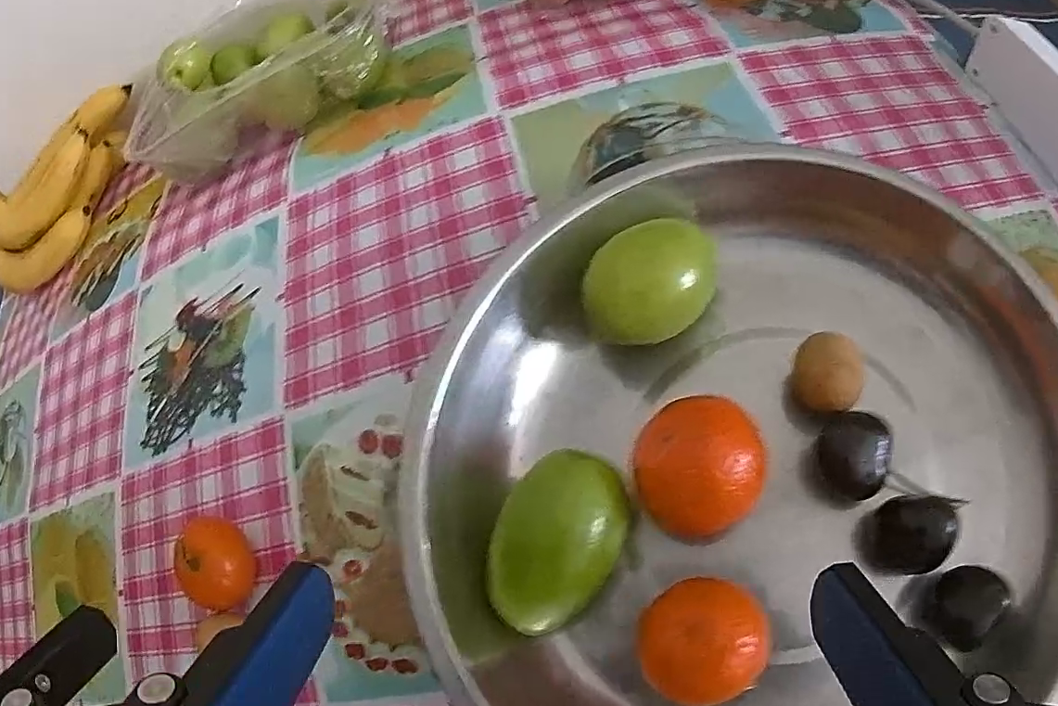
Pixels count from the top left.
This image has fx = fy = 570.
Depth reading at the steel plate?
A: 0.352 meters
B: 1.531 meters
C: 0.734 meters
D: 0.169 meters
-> D: 0.169 meters
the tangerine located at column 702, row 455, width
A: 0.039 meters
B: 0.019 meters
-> A: 0.039 meters
